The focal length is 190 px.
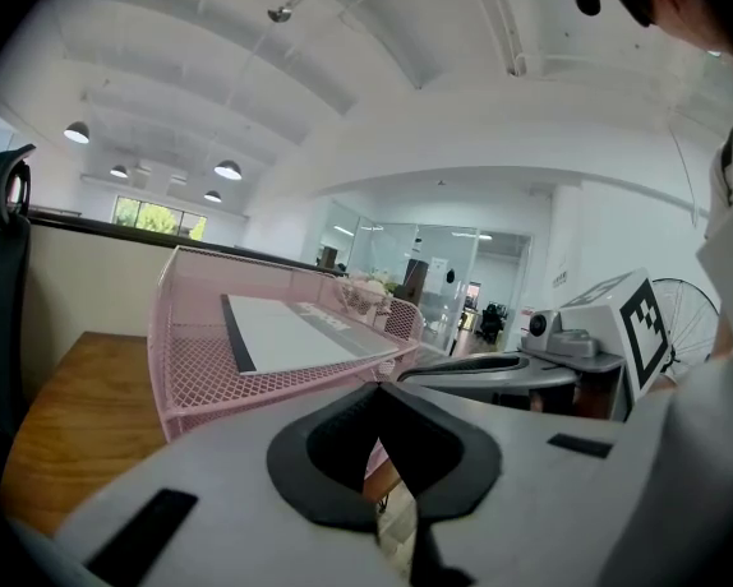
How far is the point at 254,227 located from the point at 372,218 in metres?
3.276

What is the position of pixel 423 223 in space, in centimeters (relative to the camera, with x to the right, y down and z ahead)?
(111.7, -138.1, 357.3)

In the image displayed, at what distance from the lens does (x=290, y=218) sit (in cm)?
356.5

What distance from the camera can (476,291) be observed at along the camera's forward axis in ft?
11.979

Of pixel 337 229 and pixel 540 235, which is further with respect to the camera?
pixel 337 229

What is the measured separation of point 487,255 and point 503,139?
2.795 meters

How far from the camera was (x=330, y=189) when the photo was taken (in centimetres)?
261.8

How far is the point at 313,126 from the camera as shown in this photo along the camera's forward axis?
2.843m

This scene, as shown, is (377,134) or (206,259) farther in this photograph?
(377,134)

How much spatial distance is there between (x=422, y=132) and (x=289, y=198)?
2.668 metres

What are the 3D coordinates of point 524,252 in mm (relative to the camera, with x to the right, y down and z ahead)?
(2726, -710, 2701)

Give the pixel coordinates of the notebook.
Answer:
[289, 333]

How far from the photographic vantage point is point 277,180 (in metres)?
3.730

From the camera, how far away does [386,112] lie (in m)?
1.925

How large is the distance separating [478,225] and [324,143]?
2.972m

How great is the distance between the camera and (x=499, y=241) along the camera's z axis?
3.016 meters

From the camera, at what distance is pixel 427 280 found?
363.8cm

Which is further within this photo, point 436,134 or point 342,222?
point 342,222

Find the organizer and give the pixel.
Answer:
[192, 364]
